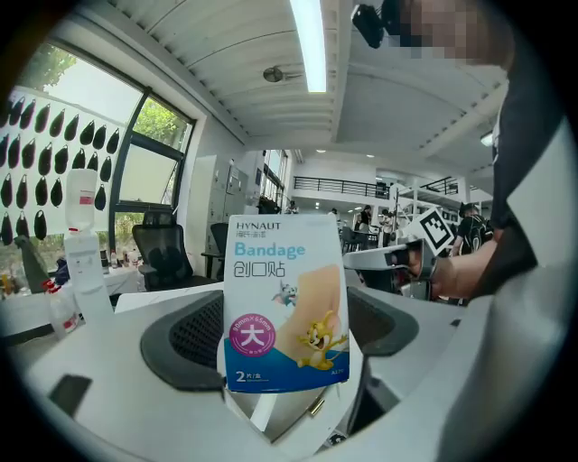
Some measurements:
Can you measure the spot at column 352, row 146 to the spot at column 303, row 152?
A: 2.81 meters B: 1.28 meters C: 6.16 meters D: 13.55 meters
A

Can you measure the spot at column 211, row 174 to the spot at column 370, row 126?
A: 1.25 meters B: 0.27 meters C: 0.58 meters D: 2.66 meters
D

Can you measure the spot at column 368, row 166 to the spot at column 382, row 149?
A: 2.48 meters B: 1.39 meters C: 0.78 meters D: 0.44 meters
A

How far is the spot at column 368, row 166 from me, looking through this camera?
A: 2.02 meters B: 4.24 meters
B

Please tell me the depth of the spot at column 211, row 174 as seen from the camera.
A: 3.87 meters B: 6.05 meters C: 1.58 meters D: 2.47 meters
C

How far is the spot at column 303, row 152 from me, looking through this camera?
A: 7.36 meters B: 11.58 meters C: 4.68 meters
C

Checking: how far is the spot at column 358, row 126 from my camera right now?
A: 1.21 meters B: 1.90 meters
B

